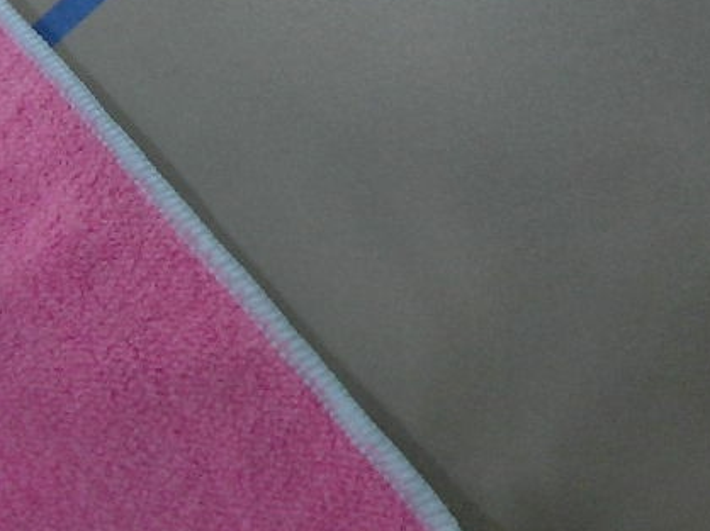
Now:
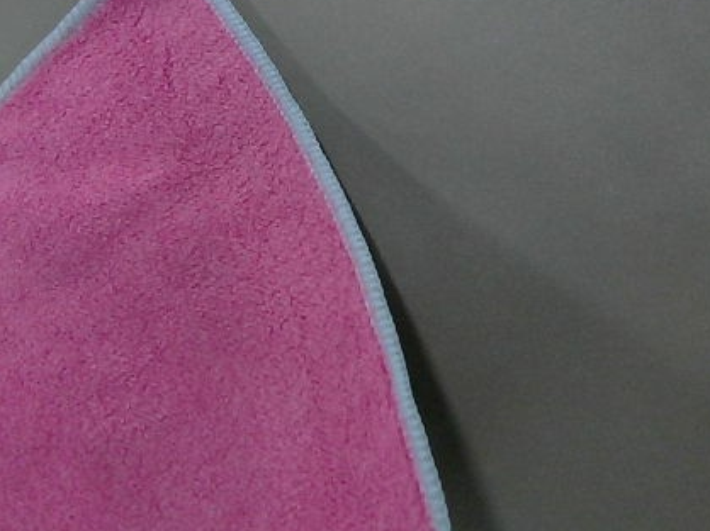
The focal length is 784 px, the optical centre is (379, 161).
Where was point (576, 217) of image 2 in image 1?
[513, 299]
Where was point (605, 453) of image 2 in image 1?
out of view
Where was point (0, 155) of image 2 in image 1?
out of view
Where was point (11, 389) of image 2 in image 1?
out of view
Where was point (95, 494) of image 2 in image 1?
out of view
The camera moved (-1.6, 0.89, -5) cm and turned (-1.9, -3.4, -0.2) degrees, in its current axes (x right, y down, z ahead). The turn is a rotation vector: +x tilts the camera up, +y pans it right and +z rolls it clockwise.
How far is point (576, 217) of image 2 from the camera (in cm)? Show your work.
Match in image 1: (513, 299)
Lens distortion: small
With the camera's turn undone = (513, 299) rotated by (1.9, 3.4, 0.2) degrees = (560, 274)
Parallax in y = 274 − 217 = 57 px
Pixels from centre = 274 − 161 = 113 px
Depth = (focal length × move down − pixels from centre × move ahead) / parallax = (784 × 0.89 − 113 × (-5)) / 57 = (697.76 − (-565)) / 57 = 1262.76 / 57 = 22.2 cm
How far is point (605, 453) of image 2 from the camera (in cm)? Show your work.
Match in image 1: out of view, so can't triangulate
Depth by eye ≈ 21.2 cm
